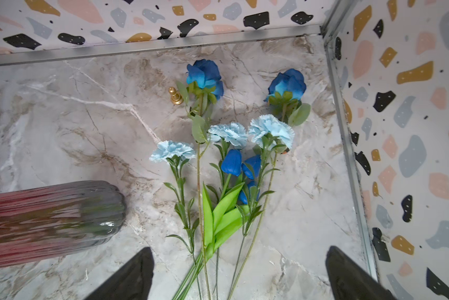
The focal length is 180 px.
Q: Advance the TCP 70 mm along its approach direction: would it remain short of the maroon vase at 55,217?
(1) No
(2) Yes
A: 2
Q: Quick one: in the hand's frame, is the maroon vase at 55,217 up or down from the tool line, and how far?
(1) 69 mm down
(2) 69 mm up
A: 1
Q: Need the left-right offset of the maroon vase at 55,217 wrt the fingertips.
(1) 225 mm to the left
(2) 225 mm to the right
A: 1
